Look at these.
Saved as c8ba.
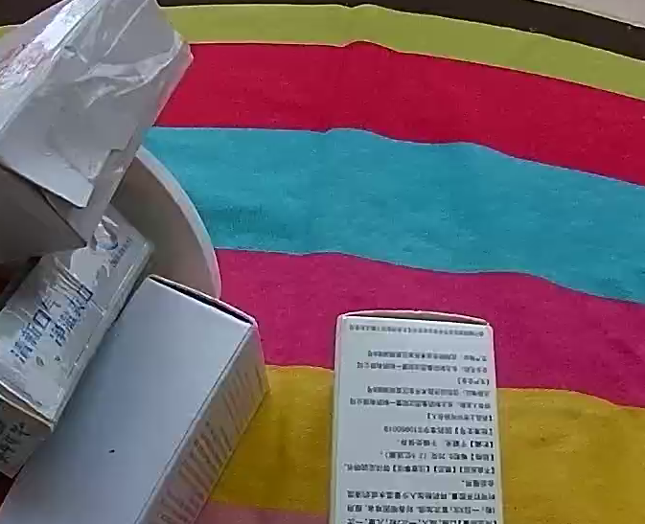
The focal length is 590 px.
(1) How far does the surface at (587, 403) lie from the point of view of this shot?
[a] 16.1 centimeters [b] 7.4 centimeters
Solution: [a] 16.1 centimeters
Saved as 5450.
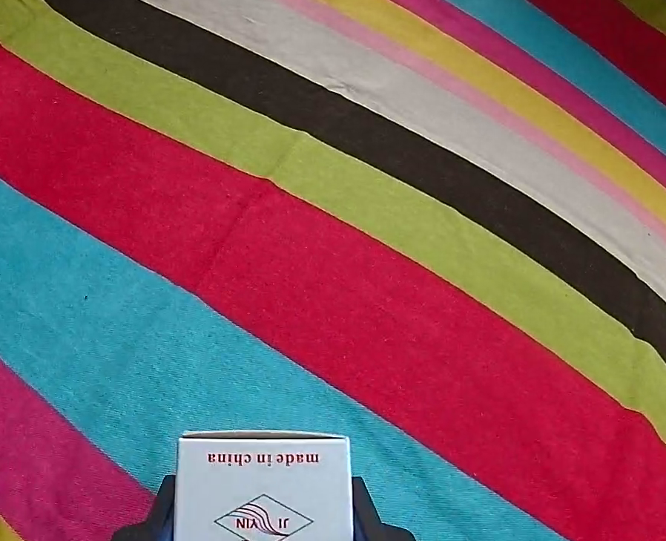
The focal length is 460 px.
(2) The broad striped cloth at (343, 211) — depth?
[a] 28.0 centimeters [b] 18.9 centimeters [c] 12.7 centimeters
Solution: [b] 18.9 centimeters
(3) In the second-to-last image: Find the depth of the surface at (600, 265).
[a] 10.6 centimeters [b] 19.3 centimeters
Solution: [b] 19.3 centimeters
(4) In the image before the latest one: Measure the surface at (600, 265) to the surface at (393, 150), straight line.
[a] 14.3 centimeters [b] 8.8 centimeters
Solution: [b] 8.8 centimeters
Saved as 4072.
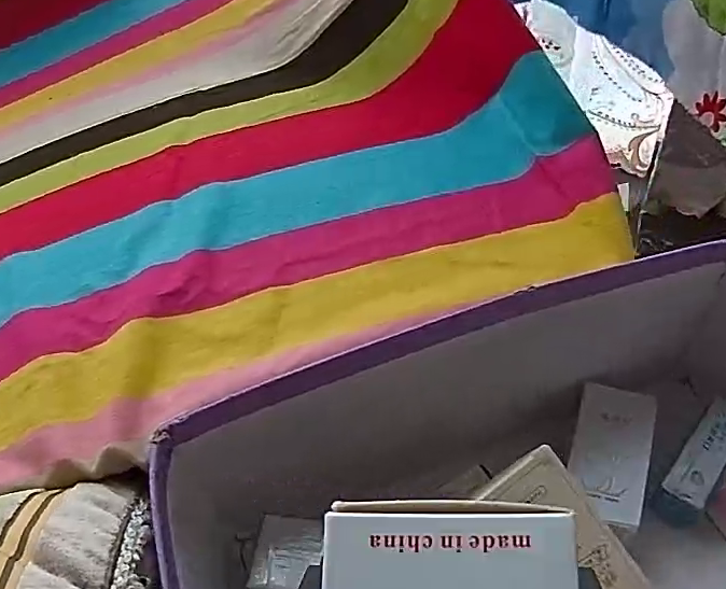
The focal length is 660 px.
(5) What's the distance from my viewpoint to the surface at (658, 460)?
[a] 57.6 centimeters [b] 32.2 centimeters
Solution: [b] 32.2 centimeters
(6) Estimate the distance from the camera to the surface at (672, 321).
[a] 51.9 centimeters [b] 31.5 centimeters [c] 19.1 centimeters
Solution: [b] 31.5 centimeters
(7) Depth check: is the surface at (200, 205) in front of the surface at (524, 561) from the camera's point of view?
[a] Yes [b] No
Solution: [b] No
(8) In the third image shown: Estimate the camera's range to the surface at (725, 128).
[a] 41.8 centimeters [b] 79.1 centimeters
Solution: [a] 41.8 centimeters
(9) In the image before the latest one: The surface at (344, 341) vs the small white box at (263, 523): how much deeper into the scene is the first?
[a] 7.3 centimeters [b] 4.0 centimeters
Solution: [a] 7.3 centimeters
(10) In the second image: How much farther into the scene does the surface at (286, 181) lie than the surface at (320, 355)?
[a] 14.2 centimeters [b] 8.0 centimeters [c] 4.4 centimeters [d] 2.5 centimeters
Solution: [c] 4.4 centimeters
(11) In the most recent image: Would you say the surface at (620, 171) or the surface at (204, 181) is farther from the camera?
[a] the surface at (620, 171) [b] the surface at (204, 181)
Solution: [a] the surface at (620, 171)
